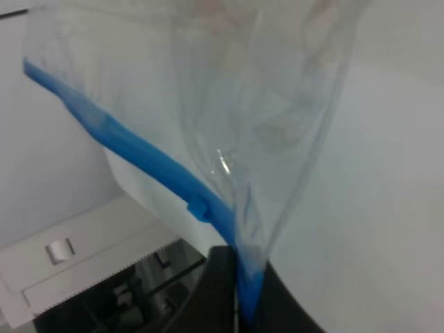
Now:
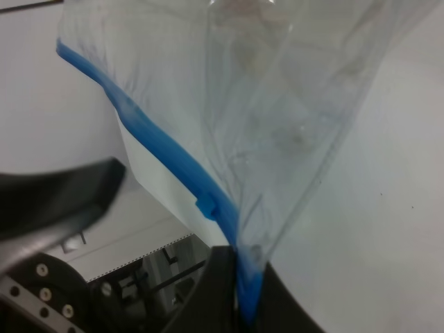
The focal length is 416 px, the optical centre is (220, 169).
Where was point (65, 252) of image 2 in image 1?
[54, 263]
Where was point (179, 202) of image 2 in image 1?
[166, 208]
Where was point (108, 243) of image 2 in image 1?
[98, 252]
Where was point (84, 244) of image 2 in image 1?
[74, 254]
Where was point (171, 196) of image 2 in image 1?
[158, 203]
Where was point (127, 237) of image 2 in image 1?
[117, 245]
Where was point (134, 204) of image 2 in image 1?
[122, 211]
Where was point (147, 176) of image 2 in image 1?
[133, 184]
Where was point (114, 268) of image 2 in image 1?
[106, 277]
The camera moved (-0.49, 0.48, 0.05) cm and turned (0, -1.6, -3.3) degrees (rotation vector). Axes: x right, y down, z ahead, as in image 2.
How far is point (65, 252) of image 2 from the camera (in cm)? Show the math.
Same point in image 1: (54, 263)
Lens distortion: small
Corrected for the turn = (54, 263) rotated by (0, 1.6, 3.3) degrees = (62, 253)
Shift in x = 62 - 65 = -3 px, too small to triangulate
Depth ≈ 118.4 cm
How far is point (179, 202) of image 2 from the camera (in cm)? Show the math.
Same point in image 1: (166, 208)
Lens distortion: small
Corrected for the turn = (166, 208) rotated by (0, 1.6, 3.3) degrees = (176, 205)
Shift in x = 176 - 179 = -3 px, too small to triangulate
Depth ≈ 62.3 cm
